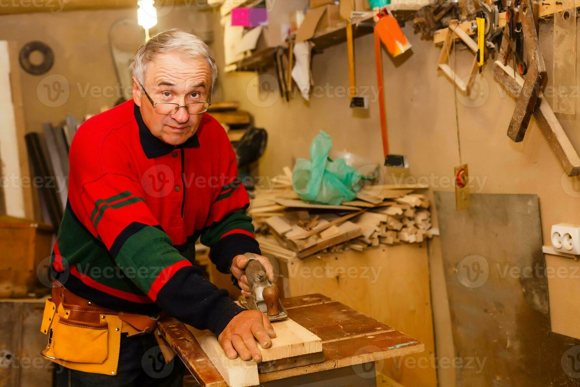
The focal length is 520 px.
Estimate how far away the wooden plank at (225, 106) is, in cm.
547.3
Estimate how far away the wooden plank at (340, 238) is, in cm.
287.7
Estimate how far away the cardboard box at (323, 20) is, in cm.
352.5
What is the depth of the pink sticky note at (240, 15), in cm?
465.2
